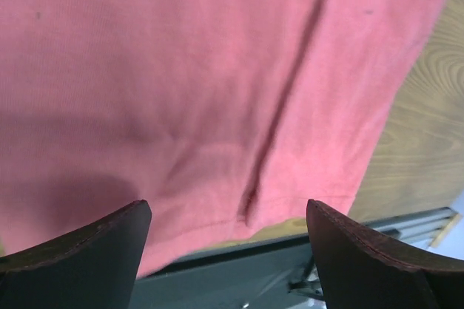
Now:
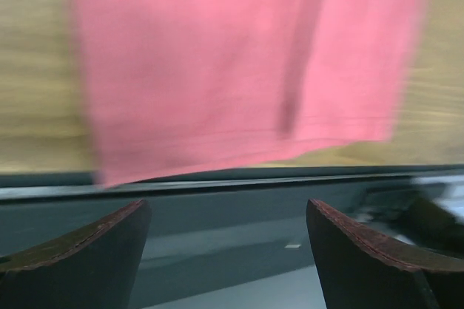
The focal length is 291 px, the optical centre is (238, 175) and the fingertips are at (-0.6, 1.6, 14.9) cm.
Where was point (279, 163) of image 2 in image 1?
[234, 242]
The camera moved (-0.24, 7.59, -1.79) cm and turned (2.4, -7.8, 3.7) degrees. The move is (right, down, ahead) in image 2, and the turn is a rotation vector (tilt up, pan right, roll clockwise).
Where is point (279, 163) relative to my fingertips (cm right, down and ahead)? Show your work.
In image 1: (234, 242)
Lens distortion: small
Corrected for the turn = (234, 242) rotated by (-2.4, 7.8, -3.7) degrees = (279, 254)
Disparity in y = 254 - 163 = 91 px
Pixels from centre = 254 - 175 = 79 px
Depth = (focal length * move down - pixels from centre * move ahead) / disparity = (291 * 7.59 - 79 * (-1.79)) / 91 = (2208.69 - (-141.41)) / 91 = 2350.1 / 91 = 25.8 cm
Right of the camera = (x - centre x) * depth / focal length = (279 - 238) * 25.8 / 291 = 3.6 cm
Down from the camera = (y - centre y) * depth / focal length = (163 - 175) * 25.8 / 291 = -1.1 cm
Offset = (right, down, depth) - fingertips = (3.6, -1.1, 25.8) - (-0.6, 1.6, 14.9) = (4.2, -2.7, 10.9) cm
Is that point where the fingertips would close? no
